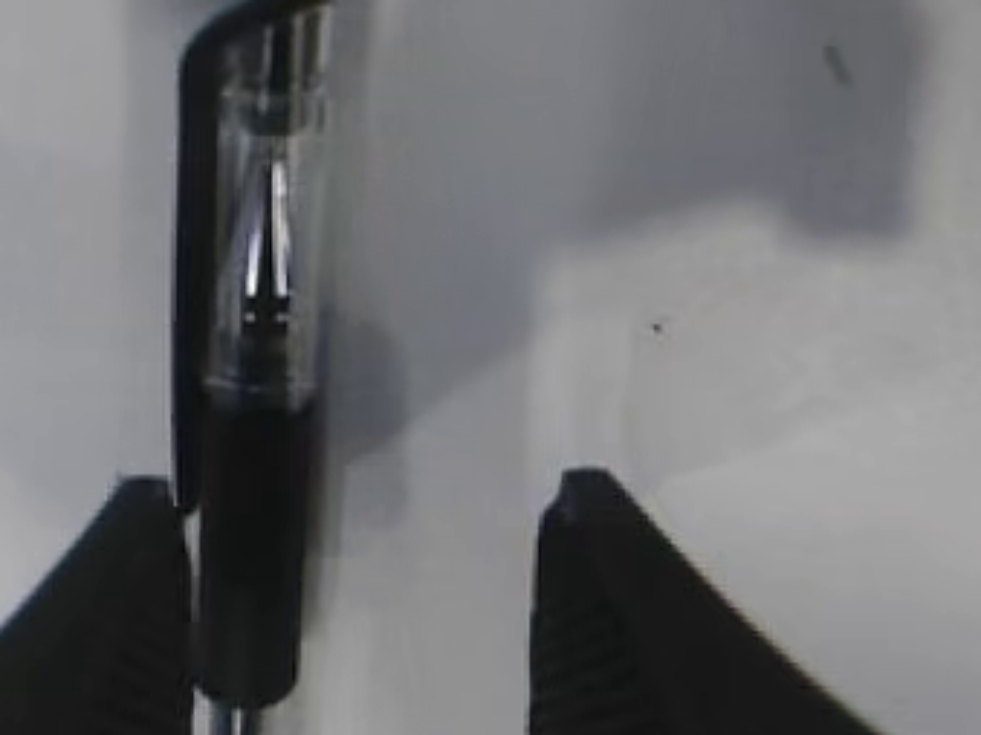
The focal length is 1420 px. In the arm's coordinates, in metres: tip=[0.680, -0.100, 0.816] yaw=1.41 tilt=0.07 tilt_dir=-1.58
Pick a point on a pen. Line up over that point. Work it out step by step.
Pen: pixel (258, 334)
Spot straight below the gripper: (359, 418)
Gap right in the image ≈ -0.009 m
Gap up in the image ≈ 0.012 m
Image right, in the arm's axes = (cos(yaw), sin(yaw)) = (cos(1.41), sin(1.41)) = (0.160, 0.987)
Image up, in the arm's axes = (-sin(yaw), cos(yaw)) = (-0.987, 0.160)
Move = gap right * image right + gap up * image up = -0.009 * (0.160, 0.987) + 0.012 * (-0.987, 0.160) = (-0.013, -0.007) m
Target = tip + move = (0.680, -0.100) + (-0.013, -0.007) = (0.667, -0.107) m
Length of the move = sqrt((-0.013)^2 + (-0.007)^2) = 0.015 m
Lined up to begin with (within 0.02 m)? 0.015 < 0.02, so yes
